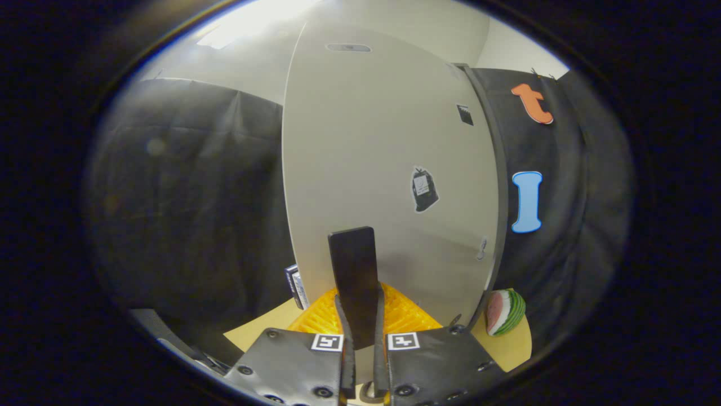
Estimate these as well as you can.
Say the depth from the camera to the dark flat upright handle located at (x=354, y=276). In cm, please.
12.6 cm

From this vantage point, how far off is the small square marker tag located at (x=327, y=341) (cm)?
6.4 cm

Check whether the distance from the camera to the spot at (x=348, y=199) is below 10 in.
yes

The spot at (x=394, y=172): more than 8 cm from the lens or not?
yes

